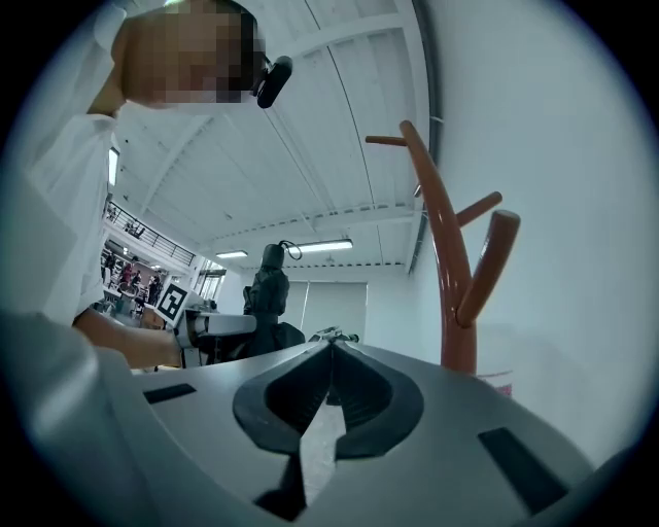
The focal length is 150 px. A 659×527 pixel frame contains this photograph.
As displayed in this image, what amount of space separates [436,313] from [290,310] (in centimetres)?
379.3

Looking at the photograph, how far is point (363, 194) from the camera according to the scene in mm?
1926

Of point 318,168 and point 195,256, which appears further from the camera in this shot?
point 195,256

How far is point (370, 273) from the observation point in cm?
392.3

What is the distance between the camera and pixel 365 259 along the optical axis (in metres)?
3.713

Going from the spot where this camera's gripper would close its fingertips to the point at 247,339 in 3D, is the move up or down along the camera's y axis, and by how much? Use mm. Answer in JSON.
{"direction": "down", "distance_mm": 62}

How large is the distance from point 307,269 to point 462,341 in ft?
15.169

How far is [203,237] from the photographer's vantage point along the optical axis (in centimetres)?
363.8

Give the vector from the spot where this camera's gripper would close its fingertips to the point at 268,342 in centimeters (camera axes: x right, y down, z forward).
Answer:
(-9.3, 7.1, 11.6)

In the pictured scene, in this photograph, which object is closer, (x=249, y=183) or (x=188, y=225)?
(x=249, y=183)

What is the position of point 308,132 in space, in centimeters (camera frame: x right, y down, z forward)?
(-22.7, -130.8, 126.2)

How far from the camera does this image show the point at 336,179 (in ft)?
5.840

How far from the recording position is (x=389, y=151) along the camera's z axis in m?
1.334

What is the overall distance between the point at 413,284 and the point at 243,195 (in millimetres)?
3888

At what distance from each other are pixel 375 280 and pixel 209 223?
4.224 m

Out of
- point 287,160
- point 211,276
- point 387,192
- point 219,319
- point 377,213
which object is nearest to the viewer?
point 219,319

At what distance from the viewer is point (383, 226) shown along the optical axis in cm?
247.8

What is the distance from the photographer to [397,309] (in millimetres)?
3342

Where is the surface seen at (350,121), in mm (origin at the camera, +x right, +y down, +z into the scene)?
(177, -1307, 1130)

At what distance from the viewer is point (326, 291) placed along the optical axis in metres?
4.246

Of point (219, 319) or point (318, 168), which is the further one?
point (318, 168)

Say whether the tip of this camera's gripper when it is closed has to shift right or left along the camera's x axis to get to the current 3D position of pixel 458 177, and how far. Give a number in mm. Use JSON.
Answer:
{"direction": "right", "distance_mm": 909}

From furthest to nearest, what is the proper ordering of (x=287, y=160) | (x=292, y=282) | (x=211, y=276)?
(x=211, y=276) > (x=292, y=282) > (x=287, y=160)

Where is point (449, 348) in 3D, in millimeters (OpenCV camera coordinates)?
(104, 74, 107)

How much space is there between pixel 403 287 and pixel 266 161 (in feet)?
11.860

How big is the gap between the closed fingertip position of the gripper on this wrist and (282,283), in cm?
18.8

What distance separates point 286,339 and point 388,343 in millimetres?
3567
